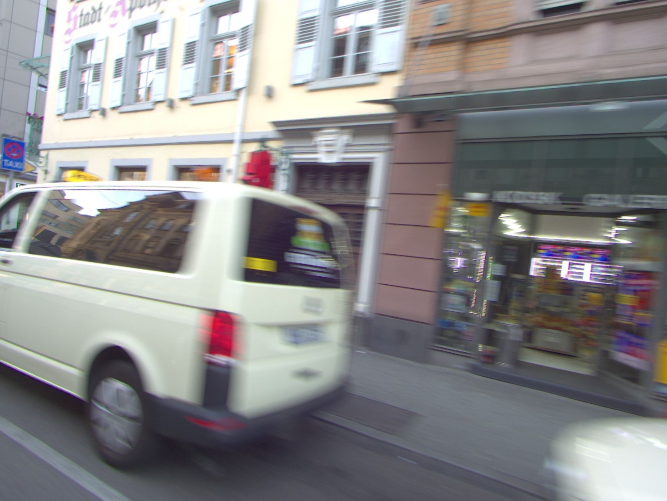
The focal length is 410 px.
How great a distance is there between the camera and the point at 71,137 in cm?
1227

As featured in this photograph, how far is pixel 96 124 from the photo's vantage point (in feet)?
38.2

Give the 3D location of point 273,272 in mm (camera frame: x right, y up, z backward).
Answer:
(-389, -137, -2657)

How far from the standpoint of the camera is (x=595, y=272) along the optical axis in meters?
12.8

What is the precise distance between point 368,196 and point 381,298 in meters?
1.83

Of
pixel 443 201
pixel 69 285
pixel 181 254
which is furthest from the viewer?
pixel 443 201

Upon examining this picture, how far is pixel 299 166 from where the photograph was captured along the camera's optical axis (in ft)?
27.4

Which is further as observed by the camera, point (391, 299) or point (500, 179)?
point (391, 299)

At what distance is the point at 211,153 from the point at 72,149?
5.73 metres

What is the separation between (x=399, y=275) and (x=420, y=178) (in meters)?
1.53

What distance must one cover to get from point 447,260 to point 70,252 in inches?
201

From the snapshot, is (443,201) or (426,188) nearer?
(443,201)

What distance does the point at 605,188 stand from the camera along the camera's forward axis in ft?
17.9

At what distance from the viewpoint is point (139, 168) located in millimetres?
10752

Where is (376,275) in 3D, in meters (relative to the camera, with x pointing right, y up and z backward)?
(0.75, -0.42, -7.16)

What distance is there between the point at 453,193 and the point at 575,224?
15.3 feet

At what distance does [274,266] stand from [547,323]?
703 centimetres

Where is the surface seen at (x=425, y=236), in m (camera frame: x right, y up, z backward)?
(1.45, 0.20, -6.54)

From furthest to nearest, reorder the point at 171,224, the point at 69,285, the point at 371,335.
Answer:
the point at 371,335 > the point at 171,224 > the point at 69,285

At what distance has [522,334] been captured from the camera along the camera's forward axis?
6.66 meters

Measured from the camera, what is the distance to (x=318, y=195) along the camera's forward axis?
801cm

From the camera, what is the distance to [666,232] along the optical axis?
517 cm

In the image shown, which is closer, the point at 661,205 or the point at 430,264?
the point at 661,205
